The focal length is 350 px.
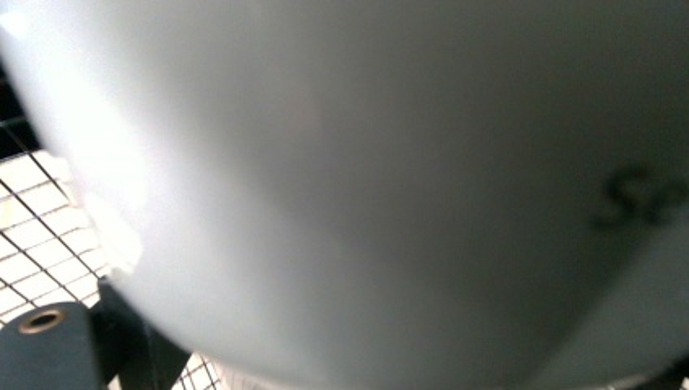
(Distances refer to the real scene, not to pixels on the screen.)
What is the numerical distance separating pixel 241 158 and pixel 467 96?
0.107 feet

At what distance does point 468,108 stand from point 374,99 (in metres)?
0.01

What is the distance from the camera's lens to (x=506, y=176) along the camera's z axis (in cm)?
4.8

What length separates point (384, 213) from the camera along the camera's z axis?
2.01 inches

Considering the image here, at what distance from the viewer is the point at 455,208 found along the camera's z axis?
5.0 cm

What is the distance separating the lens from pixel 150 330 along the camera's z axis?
73mm

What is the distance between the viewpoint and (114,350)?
0.07 m

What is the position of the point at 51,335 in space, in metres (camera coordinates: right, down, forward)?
(-0.055, 0.026, 0.066)

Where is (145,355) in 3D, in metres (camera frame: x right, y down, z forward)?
(-0.042, 0.034, 0.074)

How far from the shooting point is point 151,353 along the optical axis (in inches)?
2.90

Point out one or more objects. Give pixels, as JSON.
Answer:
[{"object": "basket mesh", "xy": [33, 236]}]

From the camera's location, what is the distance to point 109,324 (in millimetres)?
74

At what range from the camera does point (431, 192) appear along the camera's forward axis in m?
0.05

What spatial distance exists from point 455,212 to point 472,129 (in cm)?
1.2
